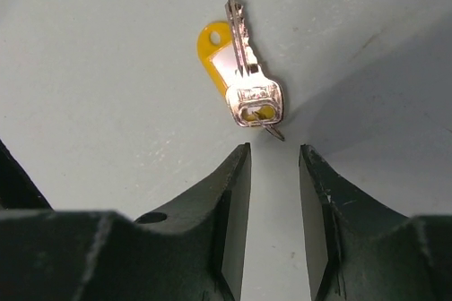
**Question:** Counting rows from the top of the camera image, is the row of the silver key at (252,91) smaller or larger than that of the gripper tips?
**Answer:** smaller

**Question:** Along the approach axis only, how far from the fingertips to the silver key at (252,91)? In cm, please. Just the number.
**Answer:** 1.8

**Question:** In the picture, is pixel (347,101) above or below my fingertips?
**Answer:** above

